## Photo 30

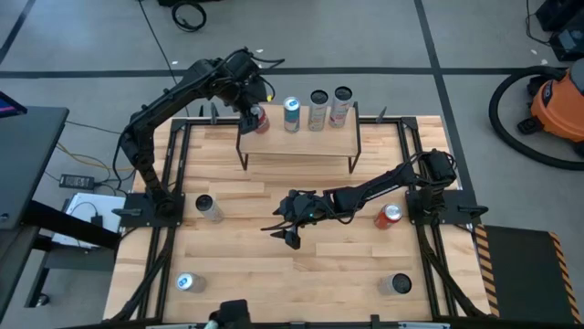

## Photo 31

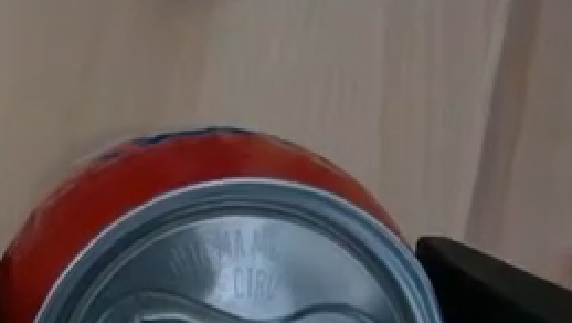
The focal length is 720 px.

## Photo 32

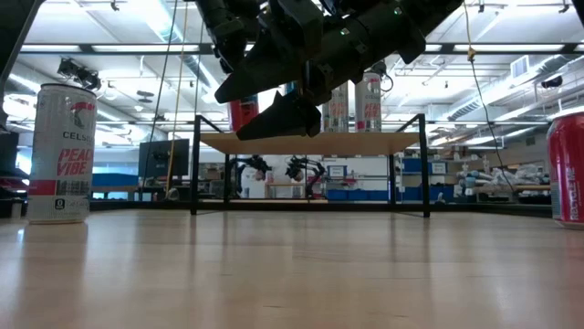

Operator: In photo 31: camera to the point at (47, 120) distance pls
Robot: 21.7 cm.
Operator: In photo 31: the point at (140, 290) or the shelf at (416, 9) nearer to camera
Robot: The point at (140, 290).
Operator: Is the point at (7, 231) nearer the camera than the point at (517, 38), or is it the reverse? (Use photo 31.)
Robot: The point at (7, 231).
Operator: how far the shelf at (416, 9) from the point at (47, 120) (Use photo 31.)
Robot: 12.0 cm.
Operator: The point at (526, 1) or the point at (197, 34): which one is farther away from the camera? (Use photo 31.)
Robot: The point at (526, 1).
